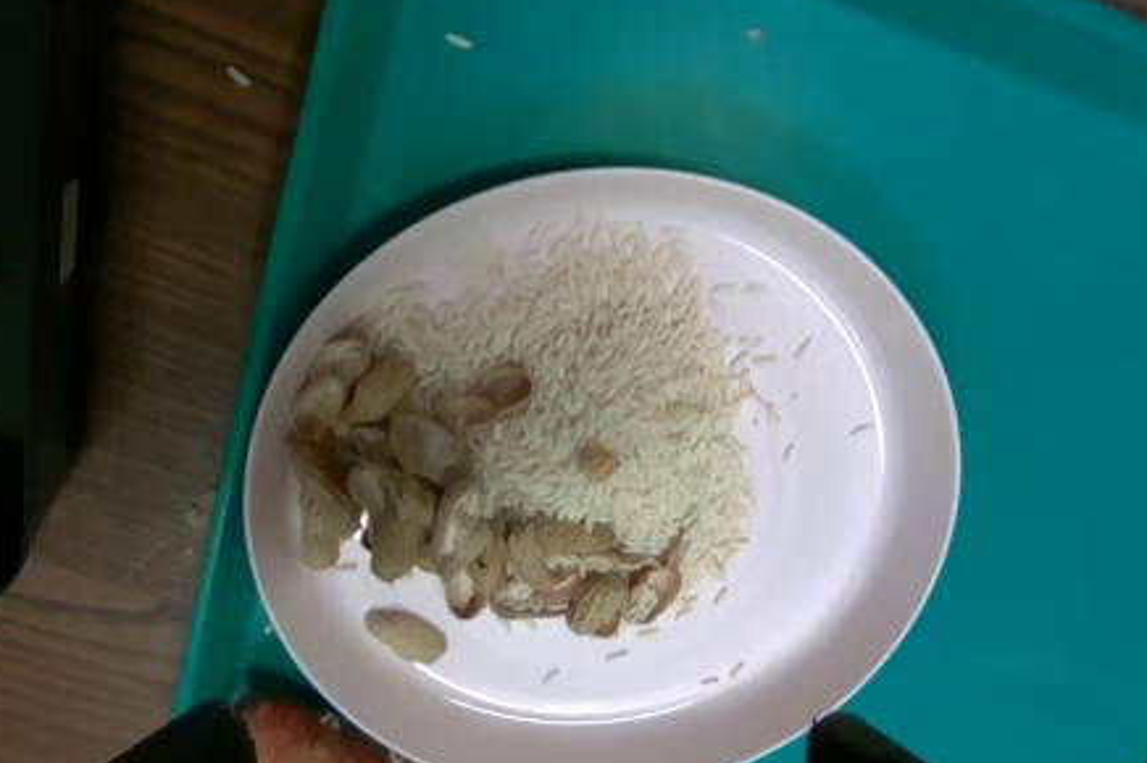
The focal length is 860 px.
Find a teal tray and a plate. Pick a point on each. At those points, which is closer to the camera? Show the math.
Teal tray: pixel (1098, 193), depth: about 21.4 cm
Plate: pixel (648, 719), depth: about 27.1 cm
Depths: 21.4 < 27.1
Closer to the camera: teal tray
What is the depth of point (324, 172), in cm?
19.7
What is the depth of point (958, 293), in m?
0.22
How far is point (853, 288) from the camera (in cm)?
20.8
